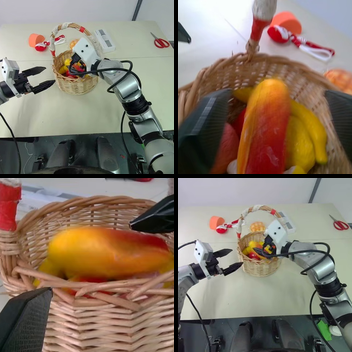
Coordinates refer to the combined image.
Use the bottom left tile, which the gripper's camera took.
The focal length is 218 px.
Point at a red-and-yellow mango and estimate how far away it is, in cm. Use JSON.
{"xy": [105, 252], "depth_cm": 20.0}
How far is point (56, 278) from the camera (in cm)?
13.7
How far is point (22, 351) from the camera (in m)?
0.07
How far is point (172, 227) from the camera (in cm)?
14.5
